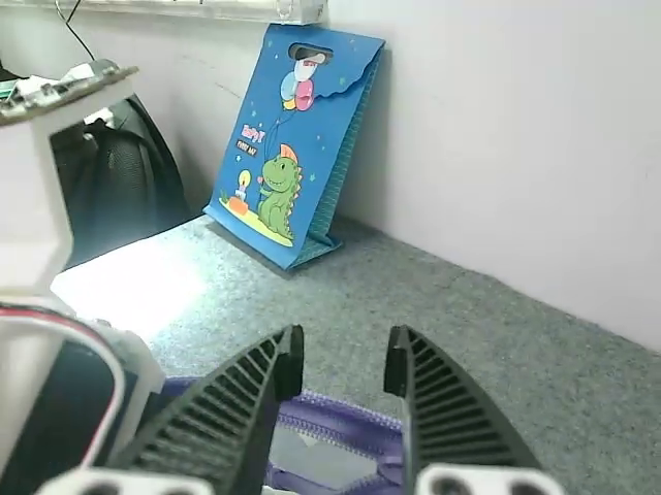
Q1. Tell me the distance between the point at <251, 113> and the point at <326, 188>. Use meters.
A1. I get 0.172 m.

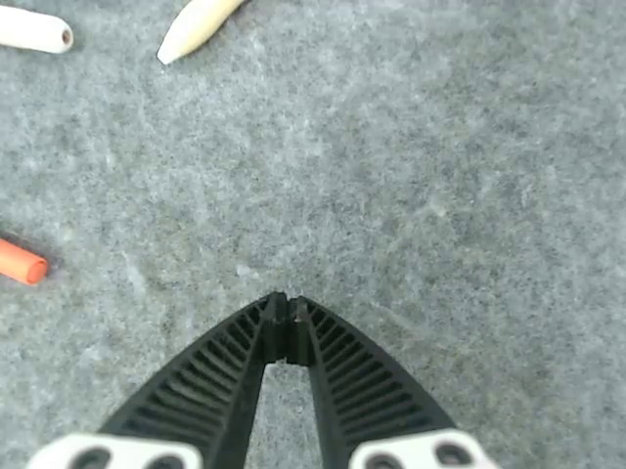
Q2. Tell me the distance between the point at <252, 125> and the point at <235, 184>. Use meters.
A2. I get 0.020 m.

